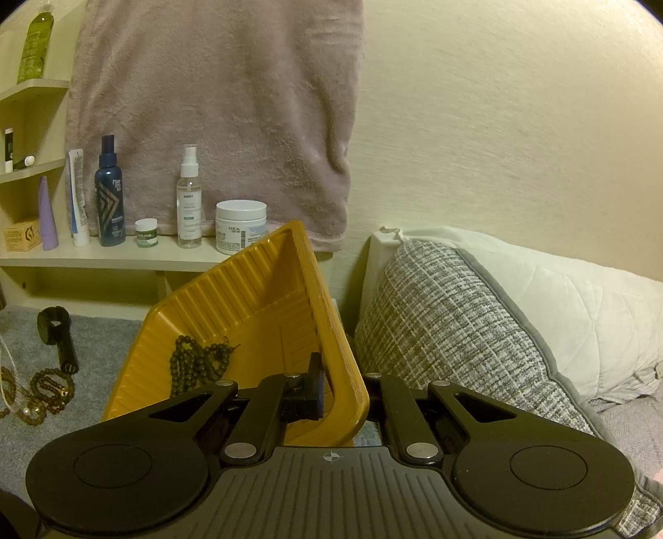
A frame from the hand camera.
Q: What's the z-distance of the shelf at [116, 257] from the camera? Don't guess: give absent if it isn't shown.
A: The depth is 32.1 cm.
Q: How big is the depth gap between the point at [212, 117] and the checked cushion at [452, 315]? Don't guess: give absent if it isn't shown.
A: by 7.6 cm
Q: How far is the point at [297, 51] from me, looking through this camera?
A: 30.2 cm or so.
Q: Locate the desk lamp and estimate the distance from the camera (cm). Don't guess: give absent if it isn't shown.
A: absent
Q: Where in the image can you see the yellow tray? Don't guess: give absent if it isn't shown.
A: [249, 299]
